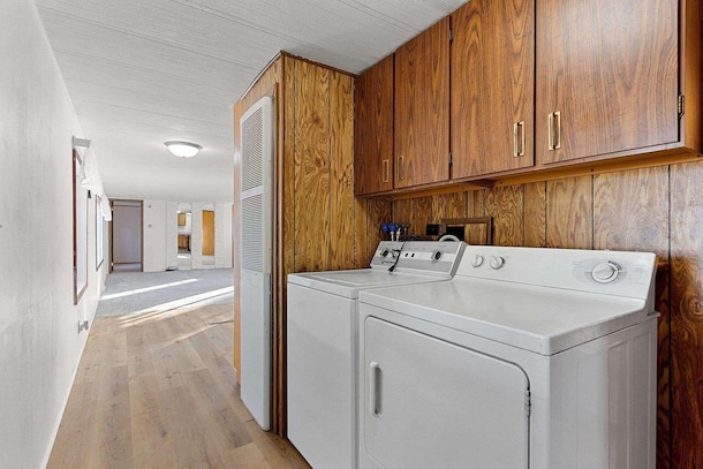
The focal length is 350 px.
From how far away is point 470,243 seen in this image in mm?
1879

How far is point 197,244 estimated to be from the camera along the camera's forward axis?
1088 cm

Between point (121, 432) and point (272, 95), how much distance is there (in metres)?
2.13

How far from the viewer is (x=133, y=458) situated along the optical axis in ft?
5.94

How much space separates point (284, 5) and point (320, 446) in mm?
2014

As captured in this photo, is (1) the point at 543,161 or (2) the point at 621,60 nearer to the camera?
(2) the point at 621,60

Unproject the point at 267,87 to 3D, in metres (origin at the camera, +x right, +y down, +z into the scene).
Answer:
(-0.52, -0.91, 2.19)

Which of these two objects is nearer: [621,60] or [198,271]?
[621,60]

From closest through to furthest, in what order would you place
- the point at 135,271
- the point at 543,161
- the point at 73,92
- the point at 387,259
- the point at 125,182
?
the point at 543,161
the point at 387,259
the point at 73,92
the point at 125,182
the point at 135,271

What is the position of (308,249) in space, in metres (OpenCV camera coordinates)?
(-0.25, 0.09, 2.07)

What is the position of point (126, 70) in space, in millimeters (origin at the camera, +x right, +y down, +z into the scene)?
(-1407, -1022, 2223)

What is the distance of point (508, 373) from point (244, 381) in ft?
6.36

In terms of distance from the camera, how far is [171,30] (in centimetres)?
180

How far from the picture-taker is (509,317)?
951mm

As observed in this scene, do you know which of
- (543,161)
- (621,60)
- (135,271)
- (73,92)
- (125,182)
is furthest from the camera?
(135,271)

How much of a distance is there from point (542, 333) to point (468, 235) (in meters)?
1.13

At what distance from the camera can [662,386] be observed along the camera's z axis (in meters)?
1.22

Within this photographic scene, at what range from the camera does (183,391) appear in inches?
101

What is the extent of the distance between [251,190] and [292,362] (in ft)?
3.46

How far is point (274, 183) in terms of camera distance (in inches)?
80.3

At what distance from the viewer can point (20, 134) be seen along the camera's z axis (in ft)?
4.66

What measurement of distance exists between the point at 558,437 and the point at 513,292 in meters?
0.65

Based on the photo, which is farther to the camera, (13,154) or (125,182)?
(125,182)
